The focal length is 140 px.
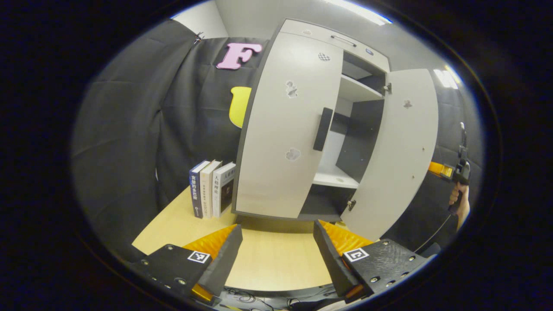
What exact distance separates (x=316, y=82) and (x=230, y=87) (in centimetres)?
63.7

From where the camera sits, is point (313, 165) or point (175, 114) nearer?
point (313, 165)

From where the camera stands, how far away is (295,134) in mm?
409

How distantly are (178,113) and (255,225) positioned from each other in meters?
0.884

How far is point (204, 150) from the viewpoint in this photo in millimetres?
823

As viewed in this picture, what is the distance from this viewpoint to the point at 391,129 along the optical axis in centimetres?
37.2

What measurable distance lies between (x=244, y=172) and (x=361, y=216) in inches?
19.75

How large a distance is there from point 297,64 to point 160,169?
3.437 ft

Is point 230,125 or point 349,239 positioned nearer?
point 349,239

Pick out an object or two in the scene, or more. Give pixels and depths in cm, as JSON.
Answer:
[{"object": "tabletop", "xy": [268, 259], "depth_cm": 37.4}, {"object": "cabinet", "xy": [302, 125], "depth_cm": 40.3}]

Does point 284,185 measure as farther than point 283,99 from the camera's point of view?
Yes

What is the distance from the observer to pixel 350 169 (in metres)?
0.619

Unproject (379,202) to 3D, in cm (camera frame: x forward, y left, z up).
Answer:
(36.8, -37.4, -19.0)

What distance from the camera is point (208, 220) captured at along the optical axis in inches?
19.84

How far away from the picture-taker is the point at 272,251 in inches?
16.60

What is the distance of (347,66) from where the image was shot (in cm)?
48.6

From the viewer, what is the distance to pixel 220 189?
0.520 m

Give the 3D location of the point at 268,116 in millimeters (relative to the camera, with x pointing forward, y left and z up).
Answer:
(390, 24, 135)
